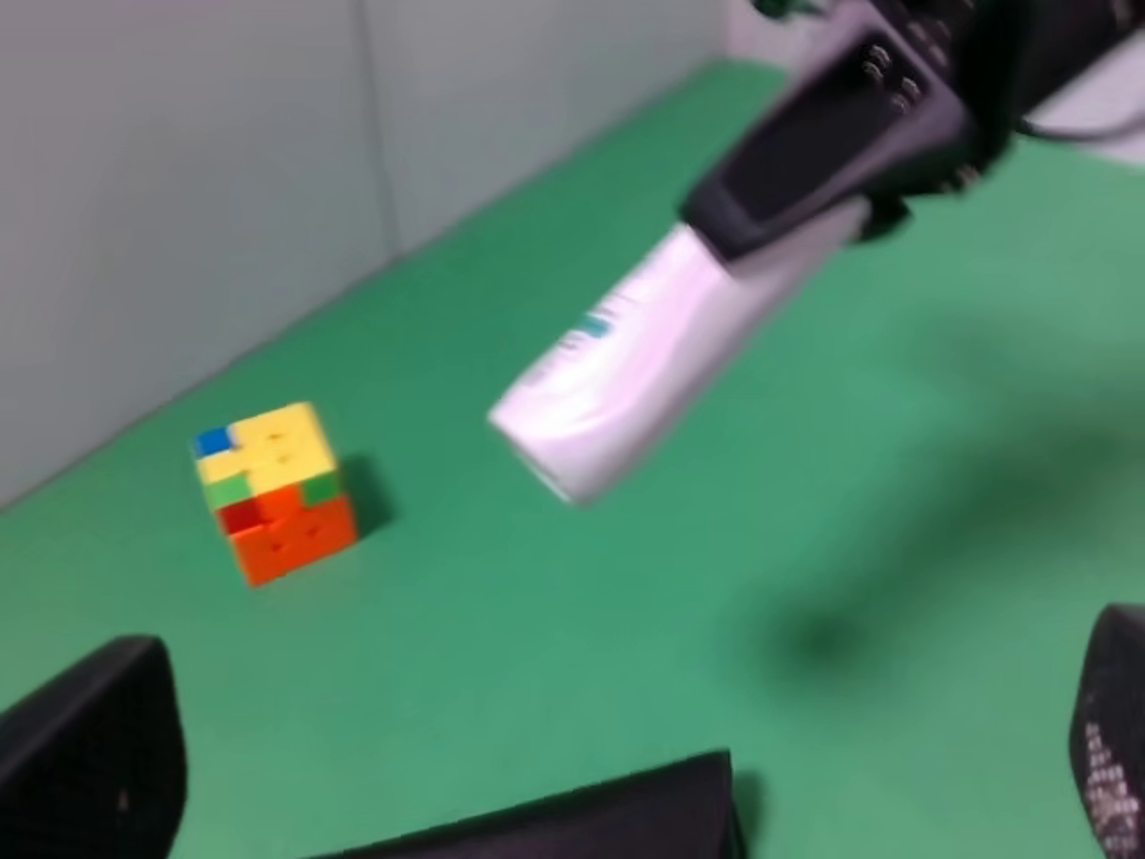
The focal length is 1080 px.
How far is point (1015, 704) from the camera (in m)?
0.429
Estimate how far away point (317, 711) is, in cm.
43.1
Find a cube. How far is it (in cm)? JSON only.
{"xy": [274, 493], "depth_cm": 45.3}
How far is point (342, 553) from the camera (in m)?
0.492
